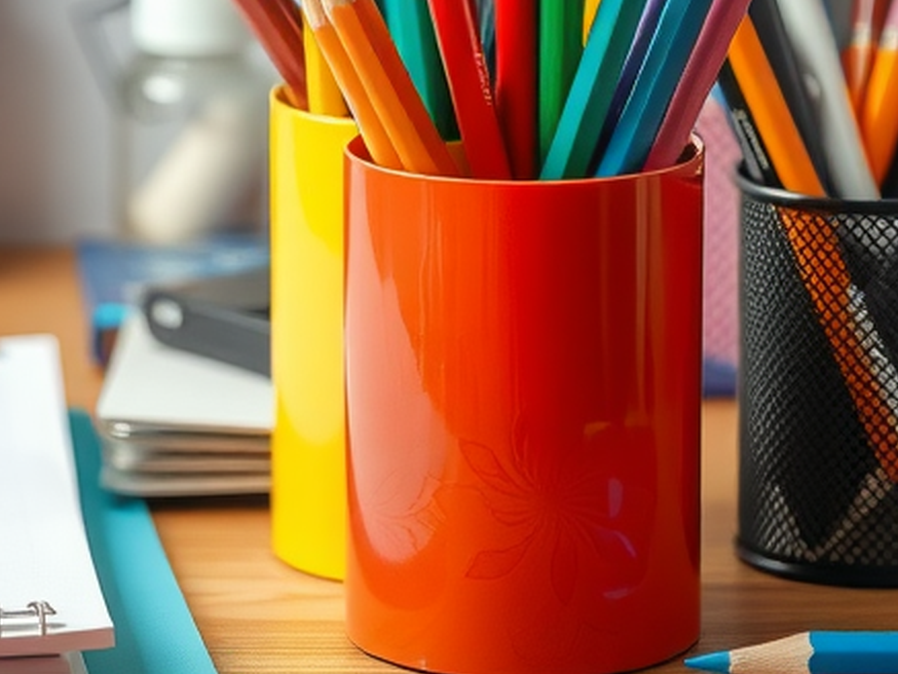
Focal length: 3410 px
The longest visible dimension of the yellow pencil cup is 9.8 cm.
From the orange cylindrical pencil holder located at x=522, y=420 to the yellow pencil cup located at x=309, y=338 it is 7.5 cm.
